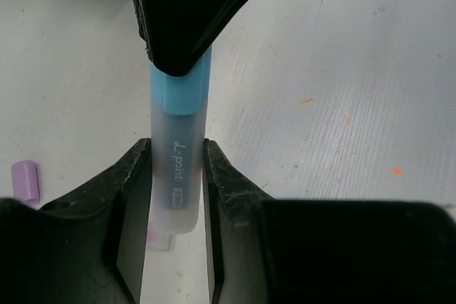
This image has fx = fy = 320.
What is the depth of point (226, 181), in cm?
9.4
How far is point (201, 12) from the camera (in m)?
0.10
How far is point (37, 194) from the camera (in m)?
0.32
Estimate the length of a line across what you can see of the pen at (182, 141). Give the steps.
Real size ≈ 2.2 cm
Edges: (152, 141), (202, 141)
Size in the image = 202 - 152 = 50 px
